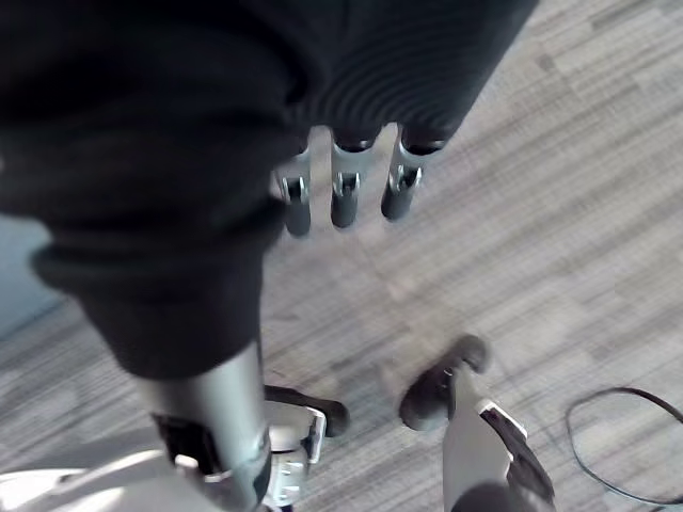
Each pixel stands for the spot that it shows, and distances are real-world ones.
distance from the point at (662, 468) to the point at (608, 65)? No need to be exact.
approximately 0.73 meters
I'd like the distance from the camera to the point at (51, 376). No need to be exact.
approximately 0.57 meters
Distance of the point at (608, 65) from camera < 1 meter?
yes
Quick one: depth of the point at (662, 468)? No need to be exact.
approximately 0.52 meters
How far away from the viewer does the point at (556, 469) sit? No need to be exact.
approximately 0.53 meters
